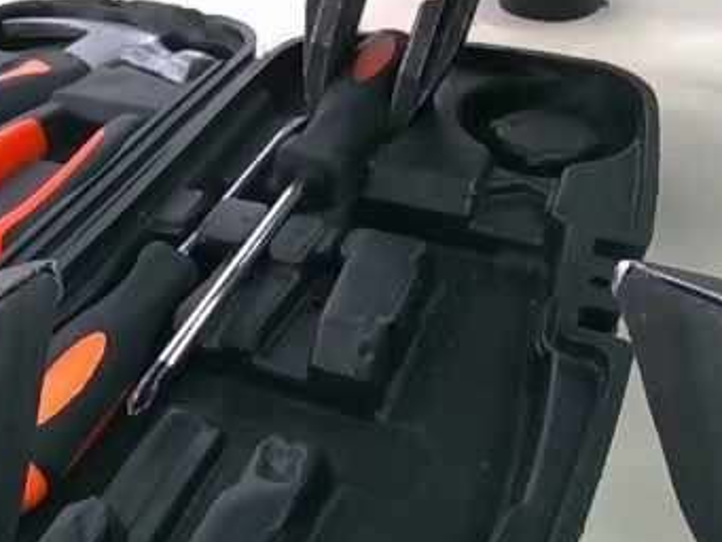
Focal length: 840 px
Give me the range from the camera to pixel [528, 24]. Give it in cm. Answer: approximately 40.3 cm
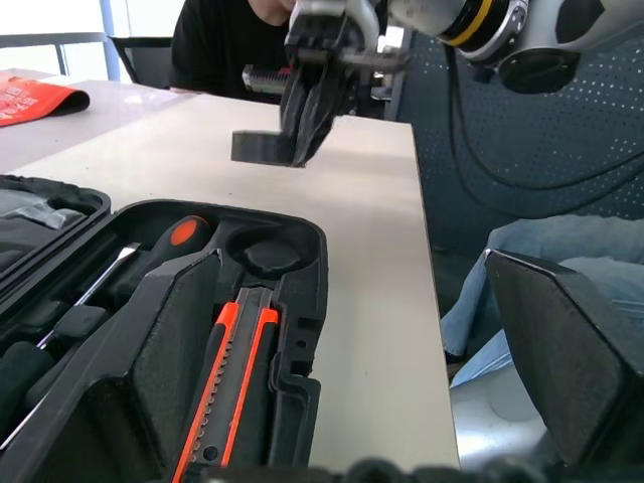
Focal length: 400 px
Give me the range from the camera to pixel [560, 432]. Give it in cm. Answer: approximately 7.1 cm
